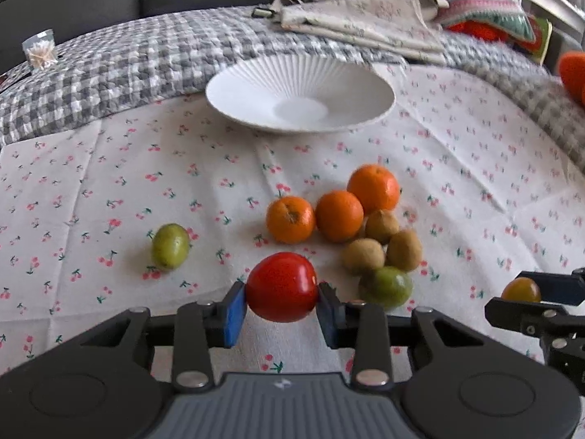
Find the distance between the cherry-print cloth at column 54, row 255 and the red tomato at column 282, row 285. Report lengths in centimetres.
21.5 centimetres
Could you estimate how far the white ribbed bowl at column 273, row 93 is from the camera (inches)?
14.3 inches
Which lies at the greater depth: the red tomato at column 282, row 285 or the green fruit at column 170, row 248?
the green fruit
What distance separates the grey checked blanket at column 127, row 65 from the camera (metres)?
0.361 metres
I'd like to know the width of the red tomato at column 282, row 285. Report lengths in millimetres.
32 millimetres
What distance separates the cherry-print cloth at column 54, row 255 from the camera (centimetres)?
21.2 centimetres
